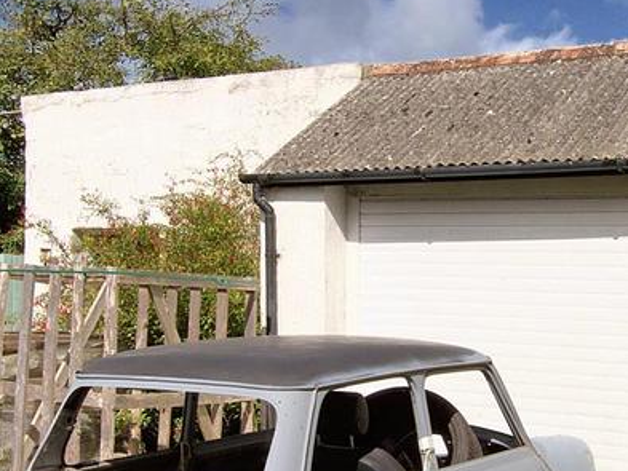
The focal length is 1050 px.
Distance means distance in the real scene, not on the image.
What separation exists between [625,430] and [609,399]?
258 mm

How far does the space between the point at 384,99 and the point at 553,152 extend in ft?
8.05

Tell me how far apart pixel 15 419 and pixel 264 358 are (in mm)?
3252

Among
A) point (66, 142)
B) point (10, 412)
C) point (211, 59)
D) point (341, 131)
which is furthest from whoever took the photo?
point (211, 59)

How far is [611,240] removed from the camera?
7.81 m

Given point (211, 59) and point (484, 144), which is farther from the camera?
point (211, 59)

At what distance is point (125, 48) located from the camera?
2342cm

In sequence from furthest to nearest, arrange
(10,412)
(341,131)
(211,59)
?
(211,59) > (341,131) > (10,412)

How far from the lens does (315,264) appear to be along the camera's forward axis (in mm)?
8798

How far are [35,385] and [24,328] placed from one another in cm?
60

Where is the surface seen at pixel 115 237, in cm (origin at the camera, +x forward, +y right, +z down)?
(1057, -193, 3)

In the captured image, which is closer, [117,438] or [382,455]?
[382,455]

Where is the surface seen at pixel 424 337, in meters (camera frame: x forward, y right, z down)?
(8.60, 0.92, 0.85)

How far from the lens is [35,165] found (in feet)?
39.0

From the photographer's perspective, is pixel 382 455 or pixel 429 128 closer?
pixel 382 455

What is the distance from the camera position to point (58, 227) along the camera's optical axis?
11.7 m

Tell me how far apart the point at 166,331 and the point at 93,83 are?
1549cm

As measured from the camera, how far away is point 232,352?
4.78 meters

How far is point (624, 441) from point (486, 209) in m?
2.13

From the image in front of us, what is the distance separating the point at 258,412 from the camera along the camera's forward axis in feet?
27.1

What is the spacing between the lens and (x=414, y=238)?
8.78 meters

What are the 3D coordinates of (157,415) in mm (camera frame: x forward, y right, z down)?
(8750, -1288, 1502)

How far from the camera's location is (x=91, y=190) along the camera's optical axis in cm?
1146
